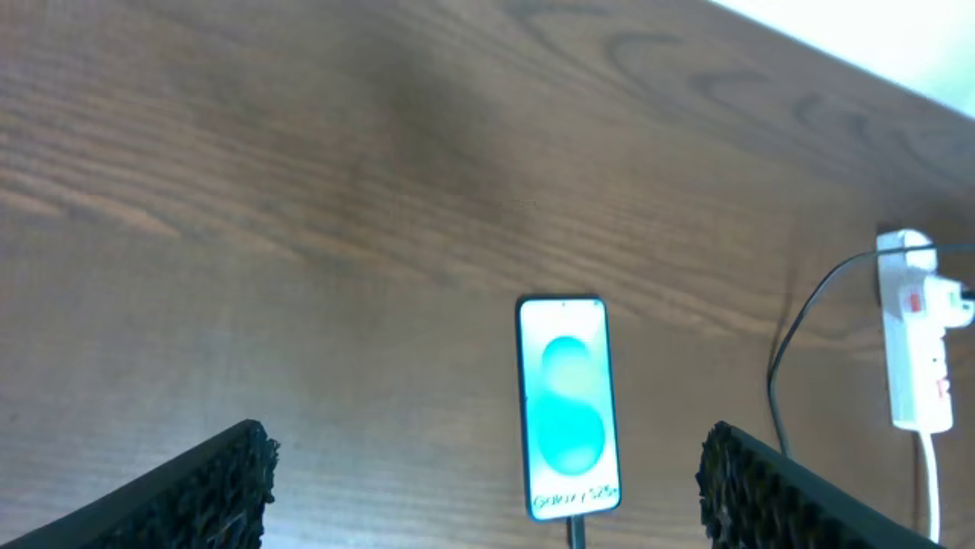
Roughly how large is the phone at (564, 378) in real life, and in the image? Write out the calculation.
Real size: about 15.8 cm
Endpoints: (559, 297), (575, 514)
Apparent size = sqrt((575 - 559)^2 + (514 - 297)^2) = 218 px
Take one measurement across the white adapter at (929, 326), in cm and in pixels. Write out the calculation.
Real size: about 18.4 cm
Endpoints: (922, 250), (939, 432)
Apparent size = sqrt((939 - 922)^2 + (432 - 250)^2) = 183 px
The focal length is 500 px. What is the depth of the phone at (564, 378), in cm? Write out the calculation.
Depth = focal length * real size / apparent size = 500 * 15.8 / 218 = 36.2 cm
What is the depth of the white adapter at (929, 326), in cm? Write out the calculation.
Depth = focal length * real size / apparent size = 500 * 18.4 / 183 = 50.3 cm
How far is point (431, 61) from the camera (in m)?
0.388
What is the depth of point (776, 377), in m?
0.454
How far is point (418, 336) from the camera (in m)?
0.346
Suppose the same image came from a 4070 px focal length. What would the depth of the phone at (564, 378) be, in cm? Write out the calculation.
Depth = focal length * real size / apparent size = 4070 * 15.8 / 218 = 295.0 cm
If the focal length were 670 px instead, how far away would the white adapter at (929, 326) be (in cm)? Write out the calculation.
Depth = focal length * real size / apparent size = 670 * 18.4 / 183 = 67.4 cm
